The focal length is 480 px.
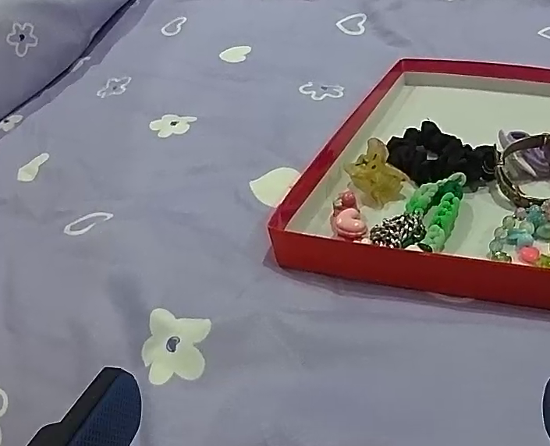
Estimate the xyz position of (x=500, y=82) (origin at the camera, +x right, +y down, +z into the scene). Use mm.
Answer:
(214, -139, 416)

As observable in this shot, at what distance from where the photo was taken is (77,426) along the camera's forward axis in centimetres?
8.4

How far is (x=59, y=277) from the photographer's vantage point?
0.950 ft

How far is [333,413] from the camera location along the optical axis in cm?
17.9

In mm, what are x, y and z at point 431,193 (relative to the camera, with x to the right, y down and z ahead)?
(99, -19, 296)

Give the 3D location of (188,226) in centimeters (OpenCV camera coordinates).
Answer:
(-5.7, 0.2, 31.1)

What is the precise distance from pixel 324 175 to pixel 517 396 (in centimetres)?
20.7

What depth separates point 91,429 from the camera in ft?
0.286

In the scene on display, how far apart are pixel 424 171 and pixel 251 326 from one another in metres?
0.164

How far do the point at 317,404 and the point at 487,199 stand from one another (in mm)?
187

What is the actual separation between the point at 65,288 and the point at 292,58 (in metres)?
0.350

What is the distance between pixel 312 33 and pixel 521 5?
0.879 feet

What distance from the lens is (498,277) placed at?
8.38 inches

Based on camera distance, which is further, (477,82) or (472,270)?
(477,82)

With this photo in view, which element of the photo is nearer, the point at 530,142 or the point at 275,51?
the point at 530,142

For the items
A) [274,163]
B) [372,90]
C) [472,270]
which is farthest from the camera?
[372,90]

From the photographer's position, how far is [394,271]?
0.241 m

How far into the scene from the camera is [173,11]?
0.640 metres

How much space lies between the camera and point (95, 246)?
306 millimetres

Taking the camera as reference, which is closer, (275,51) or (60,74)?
(275,51)

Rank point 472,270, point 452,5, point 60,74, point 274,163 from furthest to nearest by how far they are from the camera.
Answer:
point 60,74, point 452,5, point 274,163, point 472,270

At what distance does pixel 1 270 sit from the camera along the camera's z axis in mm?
304

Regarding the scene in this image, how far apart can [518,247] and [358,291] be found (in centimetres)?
9.7
